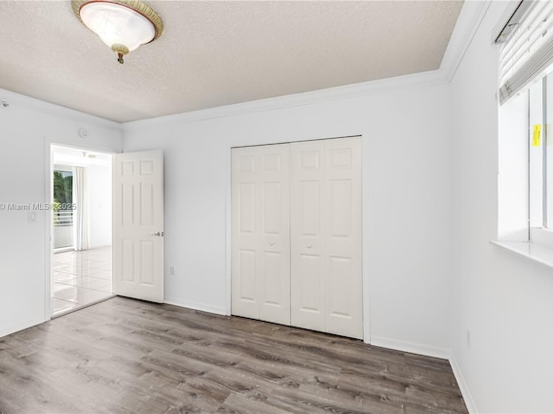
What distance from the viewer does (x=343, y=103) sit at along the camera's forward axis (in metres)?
3.07

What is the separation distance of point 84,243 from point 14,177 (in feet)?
18.5

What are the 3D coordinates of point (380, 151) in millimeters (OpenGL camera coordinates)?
(1007, 546, -2922)

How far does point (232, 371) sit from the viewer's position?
2407mm

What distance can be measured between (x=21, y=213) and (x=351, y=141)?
366 cm

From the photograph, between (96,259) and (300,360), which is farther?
(96,259)

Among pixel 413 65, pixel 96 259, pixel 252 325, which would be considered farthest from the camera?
pixel 96 259

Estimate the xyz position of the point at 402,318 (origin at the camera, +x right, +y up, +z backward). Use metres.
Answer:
(1.19, -1.05, -2.84)

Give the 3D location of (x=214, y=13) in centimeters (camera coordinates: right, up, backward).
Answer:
(-38, 120, -180)

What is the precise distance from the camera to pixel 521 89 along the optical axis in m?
1.26

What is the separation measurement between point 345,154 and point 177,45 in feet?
6.01

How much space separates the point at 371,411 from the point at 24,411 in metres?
2.30

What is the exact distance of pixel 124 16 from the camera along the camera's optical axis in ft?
5.49

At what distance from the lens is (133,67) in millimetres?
2508

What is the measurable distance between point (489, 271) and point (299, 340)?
190 cm

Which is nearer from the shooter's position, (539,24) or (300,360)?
(539,24)

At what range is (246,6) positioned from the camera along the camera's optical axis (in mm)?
1752

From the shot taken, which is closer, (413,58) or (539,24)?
(539,24)

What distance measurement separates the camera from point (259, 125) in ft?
11.4

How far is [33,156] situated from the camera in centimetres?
324

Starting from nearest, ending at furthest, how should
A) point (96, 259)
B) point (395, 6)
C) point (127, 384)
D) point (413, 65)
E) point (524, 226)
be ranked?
point (524, 226) < point (395, 6) < point (127, 384) < point (413, 65) < point (96, 259)

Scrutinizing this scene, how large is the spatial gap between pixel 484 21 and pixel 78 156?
8301 mm

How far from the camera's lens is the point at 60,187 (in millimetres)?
7715
